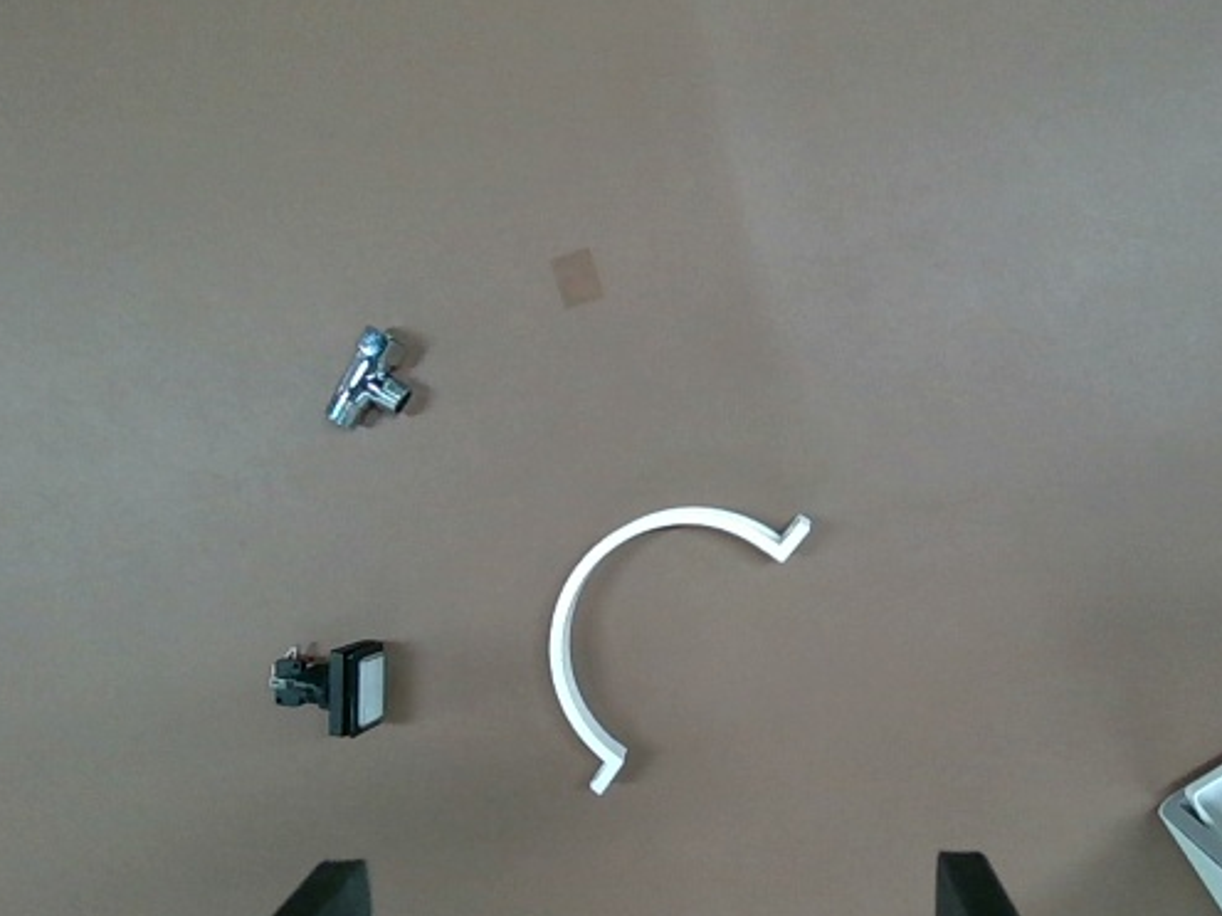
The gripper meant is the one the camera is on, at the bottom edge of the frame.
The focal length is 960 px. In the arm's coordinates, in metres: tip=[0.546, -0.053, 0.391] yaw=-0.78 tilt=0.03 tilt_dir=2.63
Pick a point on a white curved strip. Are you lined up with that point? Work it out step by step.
White curved strip: pixel (773, 541)
Going straight down, the gripper lands at: (718, 557)
Gap right in the image ≈ 0.032 m
Gap up in the image ≈ 0.009 m
Image right, in the arm's axes = (cos(yaw), sin(yaw)) = (cos(-0.78), sin(-0.78)) = (0.711, -0.703)
Image up, in the arm's axes = (-sin(yaw), cos(yaw)) = (0.703, 0.711)
Move = gap right · image right + gap up · image up = 0.032 · (0.711, -0.703) + 0.009 · (0.703, 0.711) = (0.029, -0.016) m
Goal = tip + move = (0.546, -0.053) + (0.029, -0.016) = (0.575, -0.069) m
Length of the move = √(0.029² + (-0.016)²) = 0.033 m
Lined up (within 0.02 m)? 0.033 ≥ 0.02, so no
